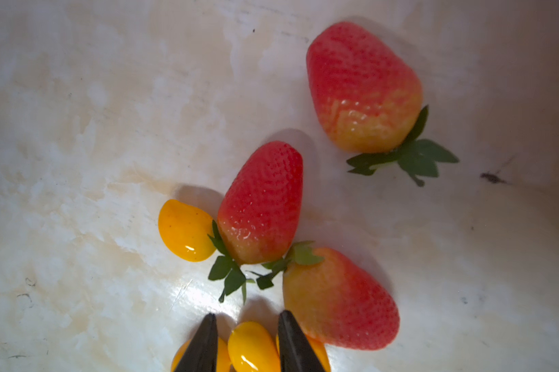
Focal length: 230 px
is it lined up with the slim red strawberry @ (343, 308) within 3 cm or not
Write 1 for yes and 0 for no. 0
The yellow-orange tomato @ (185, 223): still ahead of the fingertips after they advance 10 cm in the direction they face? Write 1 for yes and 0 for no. 0
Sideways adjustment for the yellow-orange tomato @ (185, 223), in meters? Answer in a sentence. The lateral move that lines the hand up with the yellow-orange tomato @ (185, 223) is 0.04 m left.
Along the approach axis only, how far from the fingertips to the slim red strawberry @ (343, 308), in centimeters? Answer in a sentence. Depth-wise, along the approach, the slim red strawberry @ (343, 308) lies in front of the fingers by 1 cm.
